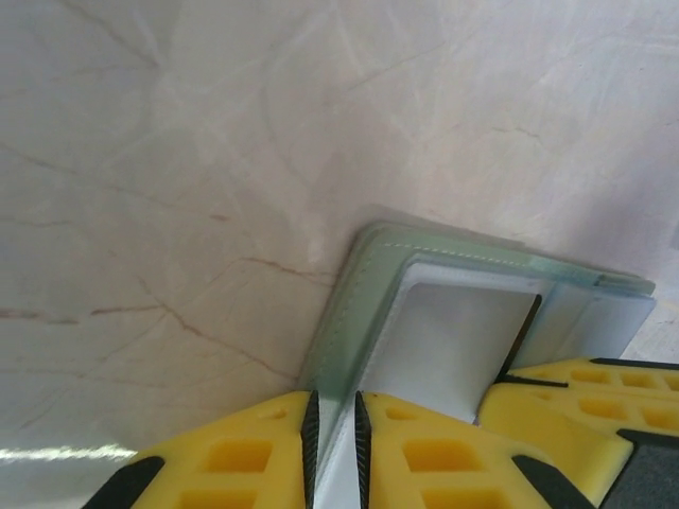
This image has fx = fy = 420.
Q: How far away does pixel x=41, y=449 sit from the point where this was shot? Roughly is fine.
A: 7 cm
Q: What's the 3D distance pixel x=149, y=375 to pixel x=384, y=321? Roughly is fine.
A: 5 cm
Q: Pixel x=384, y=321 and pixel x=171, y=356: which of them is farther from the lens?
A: pixel x=384, y=321
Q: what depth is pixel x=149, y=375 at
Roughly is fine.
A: 7 cm
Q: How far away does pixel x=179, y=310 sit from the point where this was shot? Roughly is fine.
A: 7 cm
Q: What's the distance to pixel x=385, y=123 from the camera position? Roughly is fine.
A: 7 cm
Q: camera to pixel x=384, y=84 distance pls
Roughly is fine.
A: 7 cm
